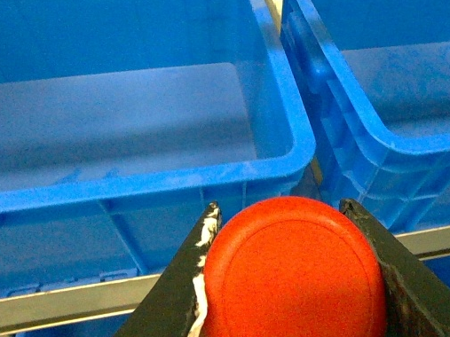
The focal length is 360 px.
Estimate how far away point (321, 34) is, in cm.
32.8
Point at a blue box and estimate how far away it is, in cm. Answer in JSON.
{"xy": [129, 97], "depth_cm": 48.8}
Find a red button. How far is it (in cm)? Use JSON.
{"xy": [292, 270], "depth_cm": 6.8}
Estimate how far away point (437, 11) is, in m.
0.54
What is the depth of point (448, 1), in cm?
52.6
